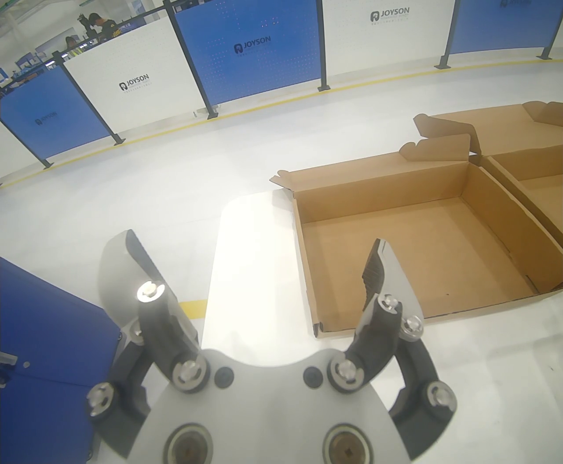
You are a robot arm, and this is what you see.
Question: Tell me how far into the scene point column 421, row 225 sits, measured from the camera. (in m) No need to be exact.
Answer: Maybe 0.36 metres.

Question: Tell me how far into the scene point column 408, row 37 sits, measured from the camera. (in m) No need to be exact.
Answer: Maybe 2.26 metres.

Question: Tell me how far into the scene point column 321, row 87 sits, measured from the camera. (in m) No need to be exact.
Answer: Maybe 2.69 metres.

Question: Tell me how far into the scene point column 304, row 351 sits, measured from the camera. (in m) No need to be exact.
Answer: Maybe 0.28 metres.

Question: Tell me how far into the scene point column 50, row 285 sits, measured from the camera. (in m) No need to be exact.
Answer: Maybe 0.81 metres.

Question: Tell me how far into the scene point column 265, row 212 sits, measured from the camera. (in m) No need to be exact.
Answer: Maybe 0.46 metres.

